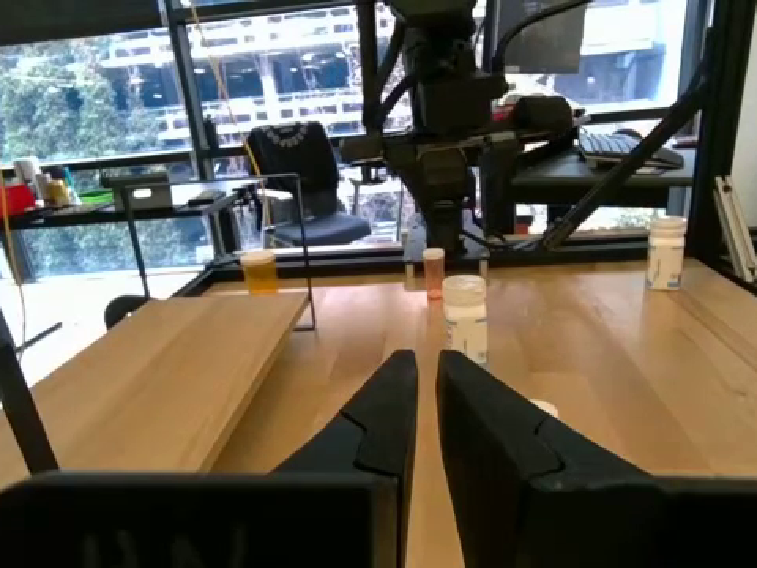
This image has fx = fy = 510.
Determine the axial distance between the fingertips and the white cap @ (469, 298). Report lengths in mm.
about 302 mm

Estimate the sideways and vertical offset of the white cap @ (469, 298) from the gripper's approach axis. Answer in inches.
right 2.4 in, down 3.8 in

